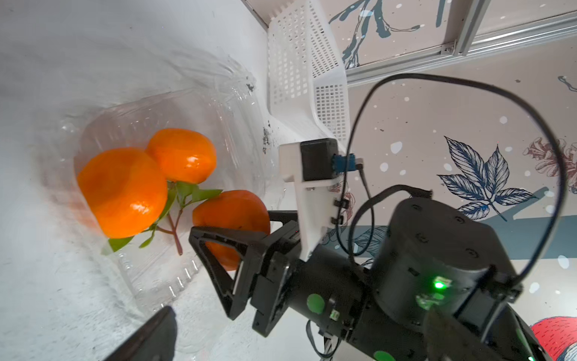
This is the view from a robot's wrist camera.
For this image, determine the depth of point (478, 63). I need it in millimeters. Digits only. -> 635
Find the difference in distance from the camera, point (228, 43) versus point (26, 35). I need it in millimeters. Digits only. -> 216
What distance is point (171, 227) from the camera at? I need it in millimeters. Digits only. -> 273
